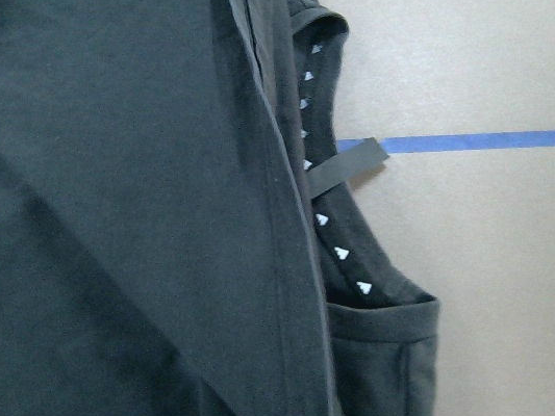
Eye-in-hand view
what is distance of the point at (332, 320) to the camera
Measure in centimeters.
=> It's 22.1 centimeters away.
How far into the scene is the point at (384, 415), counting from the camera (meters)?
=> Close to 0.205 meters.
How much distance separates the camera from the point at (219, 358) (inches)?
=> Looks like 8.0 inches.
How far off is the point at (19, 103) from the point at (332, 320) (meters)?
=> Estimated: 0.211 meters.
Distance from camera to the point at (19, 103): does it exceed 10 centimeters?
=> yes
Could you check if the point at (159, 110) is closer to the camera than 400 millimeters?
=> yes
